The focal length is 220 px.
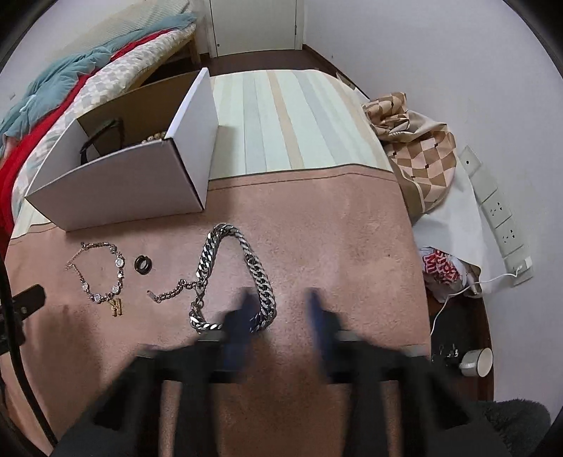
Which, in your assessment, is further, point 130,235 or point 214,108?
point 214,108

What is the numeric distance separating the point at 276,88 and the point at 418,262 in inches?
10.63

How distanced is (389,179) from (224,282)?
0.547ft

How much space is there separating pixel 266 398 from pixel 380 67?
48.09 inches

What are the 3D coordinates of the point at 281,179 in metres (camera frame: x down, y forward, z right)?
(-0.040, 0.173, 0.000)

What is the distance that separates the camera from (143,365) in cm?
5.0

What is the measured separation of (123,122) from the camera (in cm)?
17.6

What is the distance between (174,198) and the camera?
13.7cm

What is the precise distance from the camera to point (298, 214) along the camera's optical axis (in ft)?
0.514

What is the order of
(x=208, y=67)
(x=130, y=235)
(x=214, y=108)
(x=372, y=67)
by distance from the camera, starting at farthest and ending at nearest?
(x=208, y=67)
(x=372, y=67)
(x=214, y=108)
(x=130, y=235)

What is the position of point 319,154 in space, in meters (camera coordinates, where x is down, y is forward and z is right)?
(-0.068, 0.188, 0.034)

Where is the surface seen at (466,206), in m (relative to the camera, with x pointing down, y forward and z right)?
(-0.071, 0.459, 0.535)

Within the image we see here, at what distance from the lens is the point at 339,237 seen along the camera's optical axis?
0.485 feet

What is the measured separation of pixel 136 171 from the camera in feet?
0.358

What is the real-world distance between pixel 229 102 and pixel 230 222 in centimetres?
18.3

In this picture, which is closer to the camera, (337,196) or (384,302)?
(384,302)

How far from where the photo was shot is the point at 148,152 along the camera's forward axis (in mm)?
100

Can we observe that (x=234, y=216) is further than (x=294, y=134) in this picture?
No

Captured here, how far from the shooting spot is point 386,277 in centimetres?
13.4

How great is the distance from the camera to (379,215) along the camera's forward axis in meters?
0.158

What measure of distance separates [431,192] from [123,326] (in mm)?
611

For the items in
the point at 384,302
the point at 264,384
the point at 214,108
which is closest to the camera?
the point at 264,384
